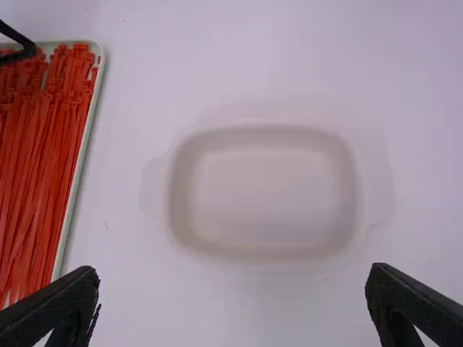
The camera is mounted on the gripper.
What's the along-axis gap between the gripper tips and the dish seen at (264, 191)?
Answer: The axial distance from the jaws to the dish seen at (264, 191) is 20.0 centimetres.
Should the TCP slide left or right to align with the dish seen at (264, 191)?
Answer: Aligning the TCP with the dish seen at (264, 191) requires a shift to the right.
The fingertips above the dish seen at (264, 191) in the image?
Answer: No.
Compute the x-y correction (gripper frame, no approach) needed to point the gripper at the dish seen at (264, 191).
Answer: The in-plane displacement from the gripper axis to the dish seen at (264, 191) amounts to 3.3 centimetres right and 7.7 centimetres down.
